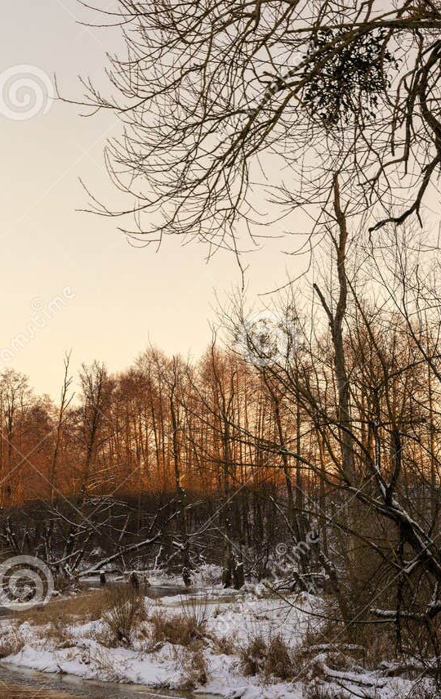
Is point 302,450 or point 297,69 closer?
point 297,69

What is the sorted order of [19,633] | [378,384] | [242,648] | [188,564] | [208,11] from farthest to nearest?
1. [188,564]
2. [19,633]
3. [242,648]
4. [378,384]
5. [208,11]

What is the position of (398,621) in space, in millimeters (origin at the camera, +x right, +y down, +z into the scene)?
(1528, 2324, 8089)

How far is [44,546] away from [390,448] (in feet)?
111

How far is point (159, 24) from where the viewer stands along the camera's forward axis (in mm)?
4837

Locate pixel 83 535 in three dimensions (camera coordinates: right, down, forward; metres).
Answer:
(-5.57, 7.55, 38.26)

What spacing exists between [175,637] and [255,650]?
2.81 meters

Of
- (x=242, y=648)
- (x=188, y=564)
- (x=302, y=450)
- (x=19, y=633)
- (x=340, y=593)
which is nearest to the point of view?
(x=302, y=450)

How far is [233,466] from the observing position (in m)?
6.30

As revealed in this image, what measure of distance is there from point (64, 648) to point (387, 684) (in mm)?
9003

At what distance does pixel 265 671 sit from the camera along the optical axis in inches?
593

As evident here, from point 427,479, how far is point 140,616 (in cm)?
1050

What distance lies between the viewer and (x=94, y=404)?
1546 inches

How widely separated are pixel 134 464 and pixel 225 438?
45.2m

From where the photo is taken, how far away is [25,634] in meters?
20.4

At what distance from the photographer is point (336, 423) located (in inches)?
235

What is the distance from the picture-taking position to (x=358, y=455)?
23.1 feet

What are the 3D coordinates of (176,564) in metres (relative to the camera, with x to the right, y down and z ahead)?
(-1.85, 9.25, 40.53)

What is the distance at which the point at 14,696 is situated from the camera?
14.2 metres

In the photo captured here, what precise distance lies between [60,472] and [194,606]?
19109 mm

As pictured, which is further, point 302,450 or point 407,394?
point 302,450

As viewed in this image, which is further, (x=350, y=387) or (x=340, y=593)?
(x=340, y=593)

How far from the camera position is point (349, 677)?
1225cm
